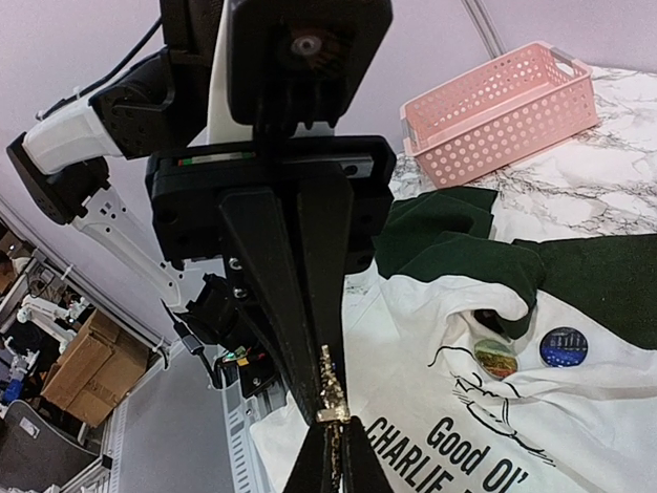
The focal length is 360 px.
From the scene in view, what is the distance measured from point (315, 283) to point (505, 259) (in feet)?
0.802

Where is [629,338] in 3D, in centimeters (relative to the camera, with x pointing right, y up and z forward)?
(24.3, -7.4, 21.2)

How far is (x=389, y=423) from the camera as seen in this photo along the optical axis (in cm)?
31.4

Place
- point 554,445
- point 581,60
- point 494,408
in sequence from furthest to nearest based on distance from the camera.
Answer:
point 581,60, point 494,408, point 554,445

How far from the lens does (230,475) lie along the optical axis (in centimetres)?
39.6

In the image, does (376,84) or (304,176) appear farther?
(376,84)

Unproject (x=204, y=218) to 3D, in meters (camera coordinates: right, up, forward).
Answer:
(-0.046, 0.010, 0.127)

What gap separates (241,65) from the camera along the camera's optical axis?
76 millimetres

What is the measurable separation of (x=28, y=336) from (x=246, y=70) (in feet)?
11.498

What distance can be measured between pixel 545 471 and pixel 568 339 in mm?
114

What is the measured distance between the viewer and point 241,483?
377 millimetres

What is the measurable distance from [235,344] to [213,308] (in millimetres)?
80

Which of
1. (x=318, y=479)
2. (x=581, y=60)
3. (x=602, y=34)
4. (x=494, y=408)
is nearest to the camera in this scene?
(x=318, y=479)

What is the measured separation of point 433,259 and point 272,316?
283 mm

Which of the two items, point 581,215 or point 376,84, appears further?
point 376,84

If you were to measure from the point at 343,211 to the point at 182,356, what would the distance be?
69.7cm

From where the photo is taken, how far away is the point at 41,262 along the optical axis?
571mm

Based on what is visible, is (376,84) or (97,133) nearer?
(97,133)

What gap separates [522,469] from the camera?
0.686 ft

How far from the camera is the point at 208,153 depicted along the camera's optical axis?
127mm

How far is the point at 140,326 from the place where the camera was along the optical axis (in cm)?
71.1

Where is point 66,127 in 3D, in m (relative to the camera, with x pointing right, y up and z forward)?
(-0.223, 0.101, 0.237)

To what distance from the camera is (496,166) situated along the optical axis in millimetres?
460
